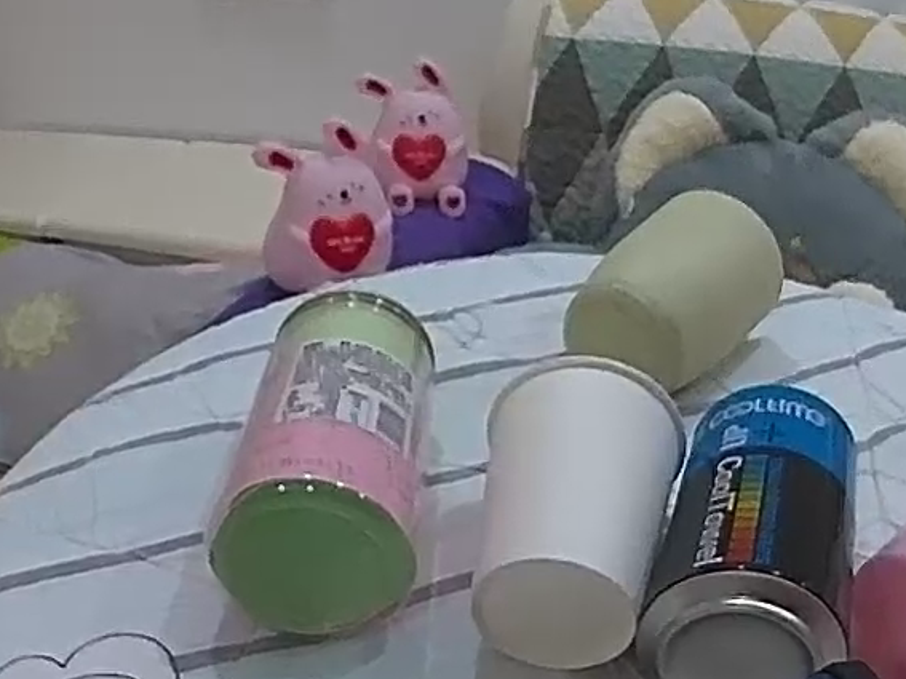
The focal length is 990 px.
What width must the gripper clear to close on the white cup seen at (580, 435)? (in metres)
It's about 0.058 metres across.

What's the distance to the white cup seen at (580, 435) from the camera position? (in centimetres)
The white cup seen at (580, 435) sits about 31.5 centimetres away.

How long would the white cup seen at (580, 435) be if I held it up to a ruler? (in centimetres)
I'd guess 10.5 centimetres.

